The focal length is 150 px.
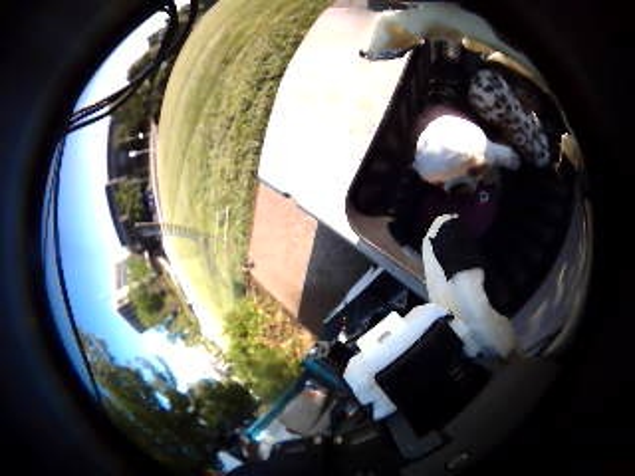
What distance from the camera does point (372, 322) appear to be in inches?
22.43

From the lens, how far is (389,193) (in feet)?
0.84

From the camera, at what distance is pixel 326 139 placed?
0.29 m

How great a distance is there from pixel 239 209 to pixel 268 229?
46.1 cm

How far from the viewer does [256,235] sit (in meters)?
1.50

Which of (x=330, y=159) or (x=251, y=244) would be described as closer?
(x=330, y=159)

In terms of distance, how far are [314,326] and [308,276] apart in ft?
2.45

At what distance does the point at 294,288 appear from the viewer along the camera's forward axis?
147.4 centimetres

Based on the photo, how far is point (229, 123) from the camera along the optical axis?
115.4 centimetres

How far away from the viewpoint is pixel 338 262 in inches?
41.64

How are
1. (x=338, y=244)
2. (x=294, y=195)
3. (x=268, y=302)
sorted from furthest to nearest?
(x=268, y=302)
(x=338, y=244)
(x=294, y=195)

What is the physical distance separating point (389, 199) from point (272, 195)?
1077 millimetres

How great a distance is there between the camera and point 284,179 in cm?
39.0

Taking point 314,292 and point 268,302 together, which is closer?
point 314,292

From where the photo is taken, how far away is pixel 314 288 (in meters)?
1.30

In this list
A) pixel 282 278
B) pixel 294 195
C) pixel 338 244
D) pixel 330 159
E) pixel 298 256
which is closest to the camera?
pixel 330 159

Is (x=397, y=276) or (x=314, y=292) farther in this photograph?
(x=314, y=292)

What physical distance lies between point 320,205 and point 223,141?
1.66 metres

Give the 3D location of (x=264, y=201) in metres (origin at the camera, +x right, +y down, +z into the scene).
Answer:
(-0.448, -0.290, 1.255)

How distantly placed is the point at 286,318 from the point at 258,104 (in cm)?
235.1

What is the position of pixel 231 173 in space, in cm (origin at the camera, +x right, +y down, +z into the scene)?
(-88.3, -63.4, 136.6)

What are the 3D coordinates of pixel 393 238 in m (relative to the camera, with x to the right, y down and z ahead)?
(0.107, 0.006, 0.193)

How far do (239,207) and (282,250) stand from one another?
68.3cm
